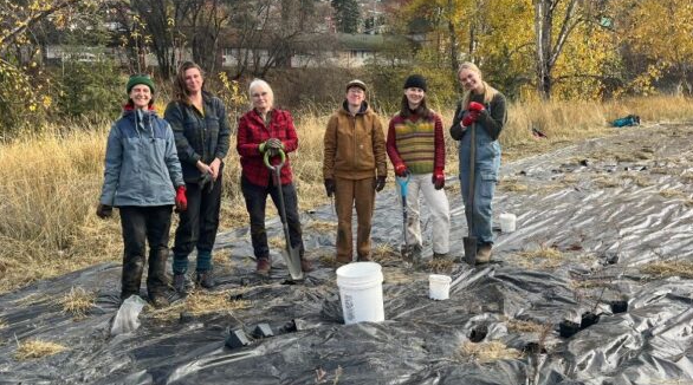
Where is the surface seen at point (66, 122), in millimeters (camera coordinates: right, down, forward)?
(-5903, -1481, 12104)

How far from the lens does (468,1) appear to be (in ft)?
76.2

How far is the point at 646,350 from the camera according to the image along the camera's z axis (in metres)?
2.62

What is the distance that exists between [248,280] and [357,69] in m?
29.3

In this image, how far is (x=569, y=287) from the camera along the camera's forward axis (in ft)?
11.8

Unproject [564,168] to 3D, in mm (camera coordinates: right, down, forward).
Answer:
(2899, -319, 7707)

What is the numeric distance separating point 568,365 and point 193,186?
2.61 m

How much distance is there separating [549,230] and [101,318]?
144 inches

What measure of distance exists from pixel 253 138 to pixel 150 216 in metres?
0.91

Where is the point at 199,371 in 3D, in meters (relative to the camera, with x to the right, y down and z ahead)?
(-0.68, 0.82, 2.61)

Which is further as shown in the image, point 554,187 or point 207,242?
point 554,187

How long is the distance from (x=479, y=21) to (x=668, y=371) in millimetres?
22787

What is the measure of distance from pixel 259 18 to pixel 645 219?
29.2 metres

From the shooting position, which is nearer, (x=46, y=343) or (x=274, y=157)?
(x=46, y=343)

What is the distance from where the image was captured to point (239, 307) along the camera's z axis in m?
3.52

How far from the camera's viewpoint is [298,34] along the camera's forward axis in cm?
3139

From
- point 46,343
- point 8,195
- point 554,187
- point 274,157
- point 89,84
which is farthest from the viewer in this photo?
point 89,84

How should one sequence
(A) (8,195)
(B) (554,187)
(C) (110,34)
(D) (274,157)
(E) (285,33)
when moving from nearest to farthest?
(D) (274,157)
(A) (8,195)
(B) (554,187)
(C) (110,34)
(E) (285,33)

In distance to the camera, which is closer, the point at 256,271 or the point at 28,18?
the point at 256,271

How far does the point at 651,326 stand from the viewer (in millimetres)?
2935

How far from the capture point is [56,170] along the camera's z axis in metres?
6.05

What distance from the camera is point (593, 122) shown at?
1286 centimetres

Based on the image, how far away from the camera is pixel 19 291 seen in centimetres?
406
